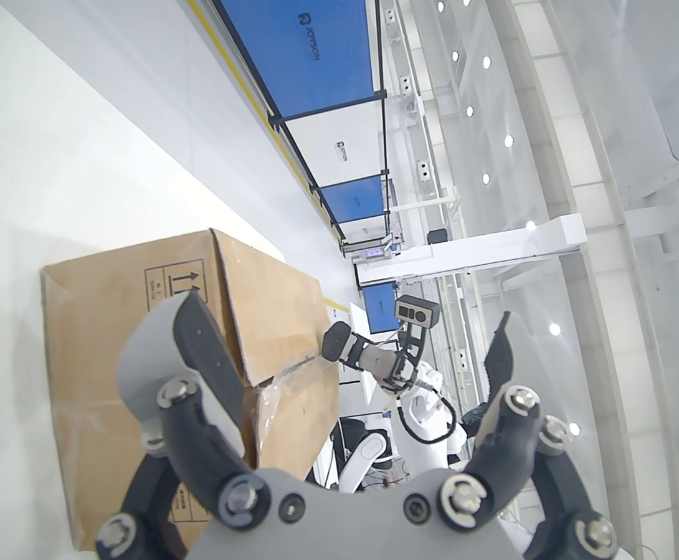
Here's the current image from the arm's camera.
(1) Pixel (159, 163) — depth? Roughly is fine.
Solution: 17 inches
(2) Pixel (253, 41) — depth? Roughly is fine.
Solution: 90 inches
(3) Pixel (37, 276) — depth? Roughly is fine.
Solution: 9 inches
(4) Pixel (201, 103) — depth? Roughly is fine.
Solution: 71 inches
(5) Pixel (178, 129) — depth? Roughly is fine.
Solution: 61 inches
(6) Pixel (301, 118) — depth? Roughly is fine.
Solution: 122 inches
